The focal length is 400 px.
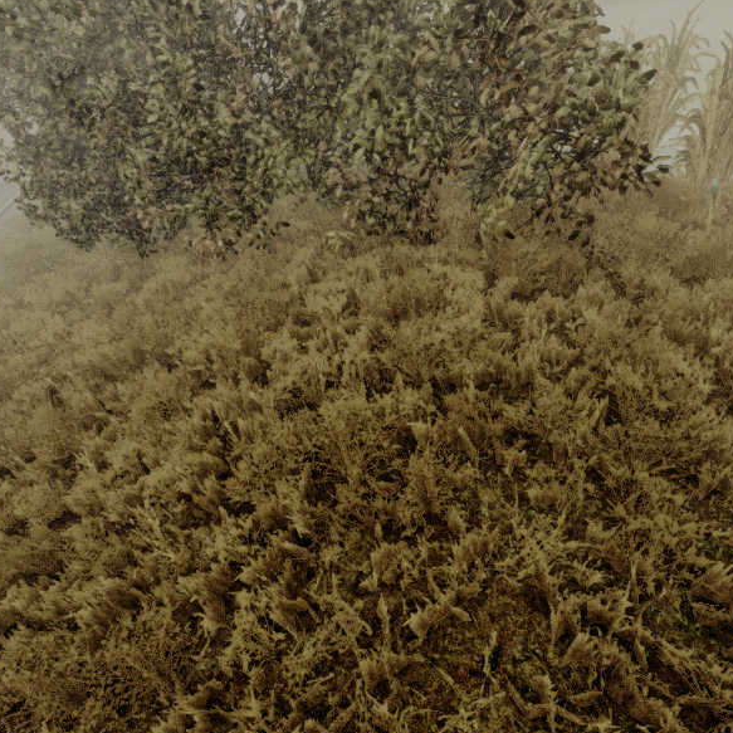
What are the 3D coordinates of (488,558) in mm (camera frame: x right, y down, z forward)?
(830, 1309, 2722)

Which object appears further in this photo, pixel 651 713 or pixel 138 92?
pixel 138 92

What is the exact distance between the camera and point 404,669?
94.1 inches

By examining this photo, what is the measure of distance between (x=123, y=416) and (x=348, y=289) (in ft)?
10.4

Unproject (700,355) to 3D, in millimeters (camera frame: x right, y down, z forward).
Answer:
(2766, -92, 3322)

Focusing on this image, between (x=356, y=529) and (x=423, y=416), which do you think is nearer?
(x=356, y=529)

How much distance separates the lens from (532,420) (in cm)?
321

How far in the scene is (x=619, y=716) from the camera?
2.03m

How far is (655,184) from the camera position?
175 inches

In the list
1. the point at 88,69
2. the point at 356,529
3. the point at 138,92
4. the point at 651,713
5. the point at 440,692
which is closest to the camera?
the point at 651,713

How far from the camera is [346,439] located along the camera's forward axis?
3.14m

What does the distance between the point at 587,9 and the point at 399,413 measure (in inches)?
184

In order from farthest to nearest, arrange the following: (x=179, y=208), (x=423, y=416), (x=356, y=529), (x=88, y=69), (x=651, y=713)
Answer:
(x=88, y=69) > (x=179, y=208) > (x=423, y=416) > (x=356, y=529) > (x=651, y=713)

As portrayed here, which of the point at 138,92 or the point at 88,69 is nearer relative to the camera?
the point at 138,92

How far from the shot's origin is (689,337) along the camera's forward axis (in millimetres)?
3596

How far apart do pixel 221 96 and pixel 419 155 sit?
7.62ft

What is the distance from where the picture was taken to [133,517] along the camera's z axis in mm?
3733

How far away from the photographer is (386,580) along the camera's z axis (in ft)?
8.75

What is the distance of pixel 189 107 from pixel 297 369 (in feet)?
12.0

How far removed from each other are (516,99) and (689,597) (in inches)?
195

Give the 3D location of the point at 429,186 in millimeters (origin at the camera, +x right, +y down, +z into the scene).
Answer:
(830, -2364, 5315)

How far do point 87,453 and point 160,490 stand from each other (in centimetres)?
121

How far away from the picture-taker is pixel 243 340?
4939mm
